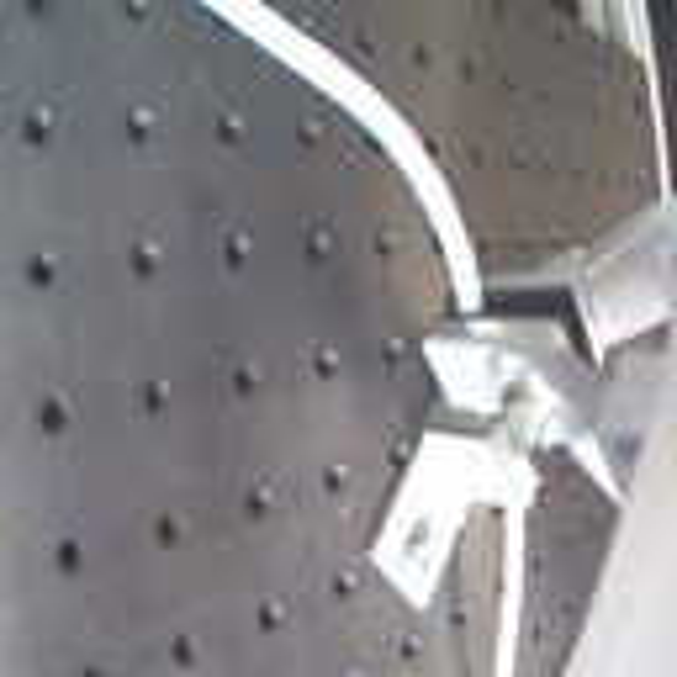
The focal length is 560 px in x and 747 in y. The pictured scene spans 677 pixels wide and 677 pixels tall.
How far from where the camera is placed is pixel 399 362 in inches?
6.68

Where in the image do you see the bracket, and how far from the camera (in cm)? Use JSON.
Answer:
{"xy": [446, 499], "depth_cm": 17.6}

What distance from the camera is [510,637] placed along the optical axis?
189 millimetres

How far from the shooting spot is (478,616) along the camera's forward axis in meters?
0.19

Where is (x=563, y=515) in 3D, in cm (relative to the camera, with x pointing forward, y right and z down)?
(22.3, 10.0, 5.8)

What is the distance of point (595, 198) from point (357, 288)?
5.98 inches

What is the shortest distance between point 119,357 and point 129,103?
46 millimetres

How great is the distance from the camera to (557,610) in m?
0.22

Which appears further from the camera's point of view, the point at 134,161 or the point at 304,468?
the point at 304,468

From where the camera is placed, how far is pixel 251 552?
14.0cm

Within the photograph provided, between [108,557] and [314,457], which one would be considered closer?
[108,557]

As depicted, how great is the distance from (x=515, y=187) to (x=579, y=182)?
0.172 ft

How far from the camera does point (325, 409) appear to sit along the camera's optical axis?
154mm

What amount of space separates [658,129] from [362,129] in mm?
264

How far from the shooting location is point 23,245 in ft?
0.36

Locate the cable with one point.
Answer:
(399, 156)

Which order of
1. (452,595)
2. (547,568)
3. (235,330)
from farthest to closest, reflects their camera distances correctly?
(547,568), (452,595), (235,330)

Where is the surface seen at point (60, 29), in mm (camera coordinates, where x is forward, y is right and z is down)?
(114, -64, -55)

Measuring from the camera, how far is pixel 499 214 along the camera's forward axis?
0.658 ft
